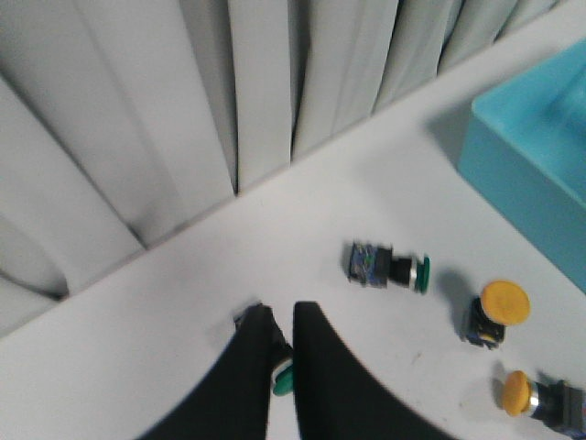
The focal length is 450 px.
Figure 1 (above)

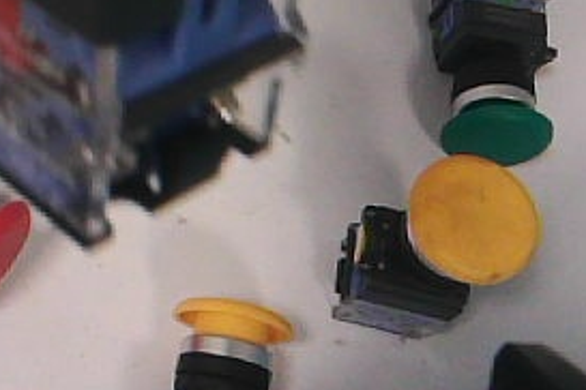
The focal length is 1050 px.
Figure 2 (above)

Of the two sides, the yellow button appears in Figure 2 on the right.
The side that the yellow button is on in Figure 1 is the right.
